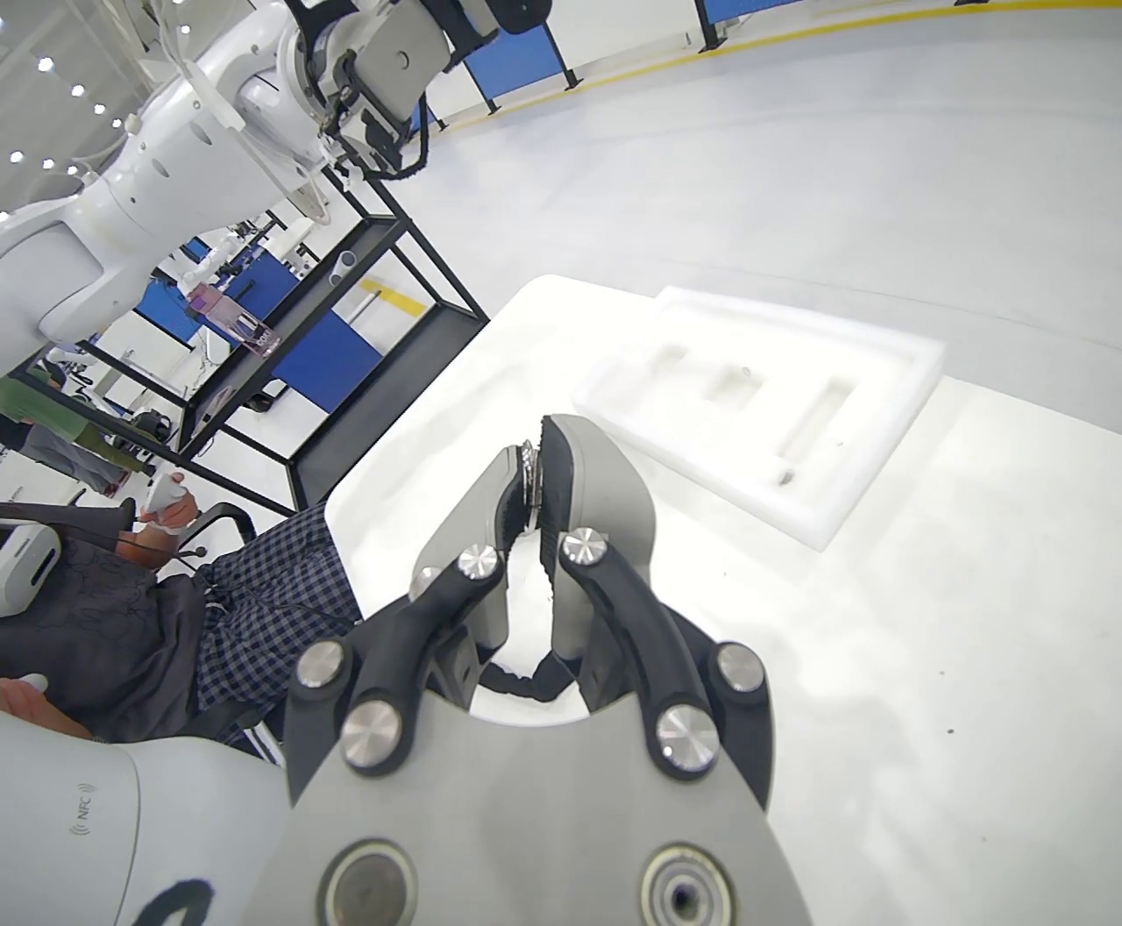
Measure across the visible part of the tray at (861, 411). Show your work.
True size ≈ 30.0 cm
Opposite edges: (647, 318), (890, 454)
Size in pixels = √((890 − 647)² + (454 − 318)²) = 278 px
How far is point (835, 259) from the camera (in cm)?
118.3
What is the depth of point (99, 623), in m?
0.63
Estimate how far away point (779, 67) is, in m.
1.92
